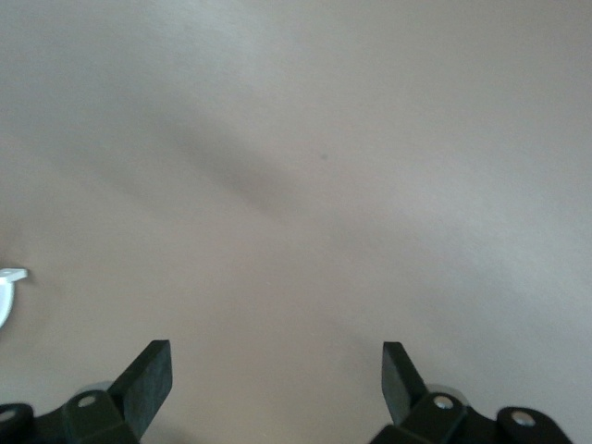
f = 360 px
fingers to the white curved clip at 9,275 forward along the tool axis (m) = 0.165
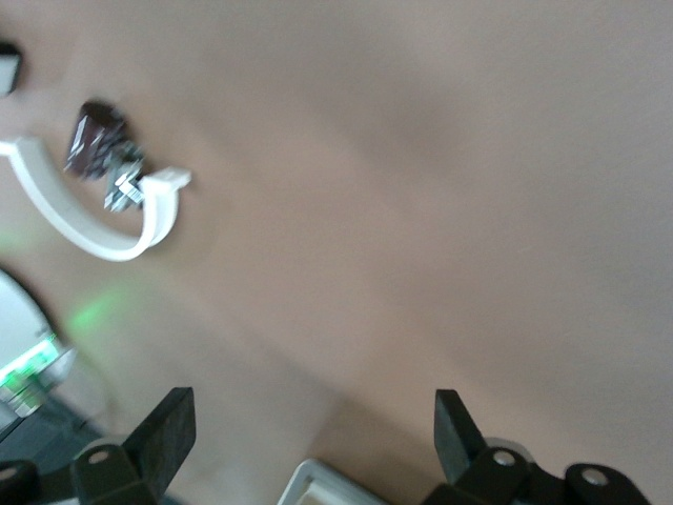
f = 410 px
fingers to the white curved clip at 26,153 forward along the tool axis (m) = 0.202
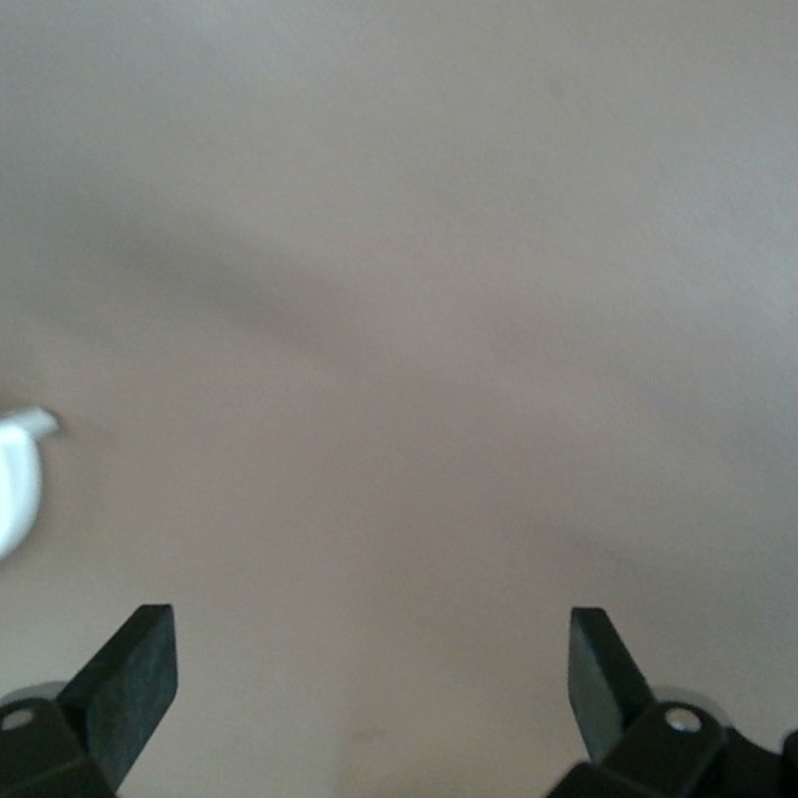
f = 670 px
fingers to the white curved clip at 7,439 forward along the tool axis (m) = 0.182
